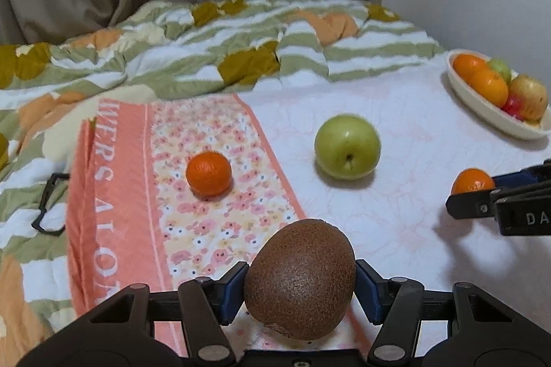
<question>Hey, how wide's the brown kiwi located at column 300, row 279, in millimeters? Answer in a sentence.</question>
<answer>In reality, the brown kiwi located at column 300, row 279 is 50 millimeters wide.</answer>
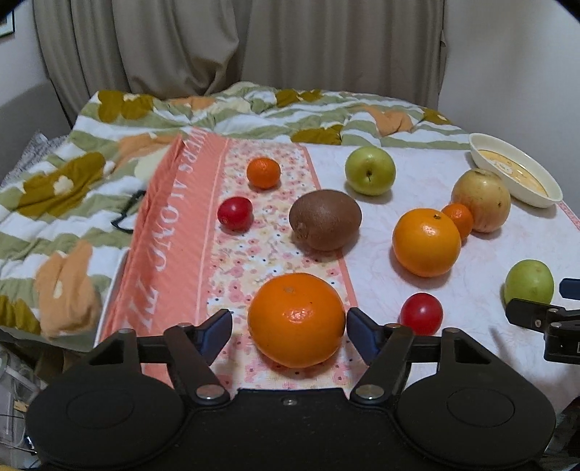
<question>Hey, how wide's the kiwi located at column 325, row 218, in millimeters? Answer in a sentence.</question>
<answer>In reality, the kiwi located at column 325, row 218 is 54 millimeters wide.</answer>
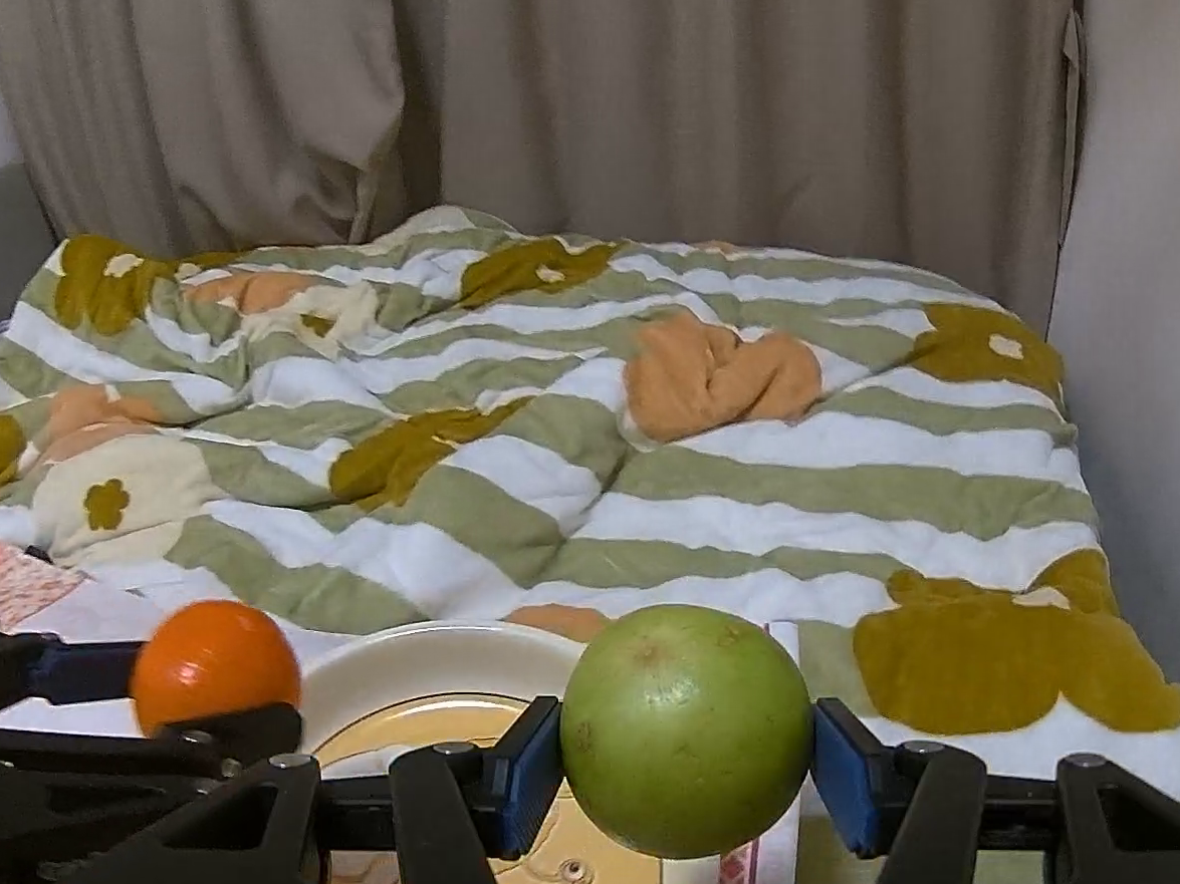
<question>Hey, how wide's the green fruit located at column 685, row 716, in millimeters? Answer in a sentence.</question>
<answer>In reality, the green fruit located at column 685, row 716 is 42 millimeters wide.</answer>
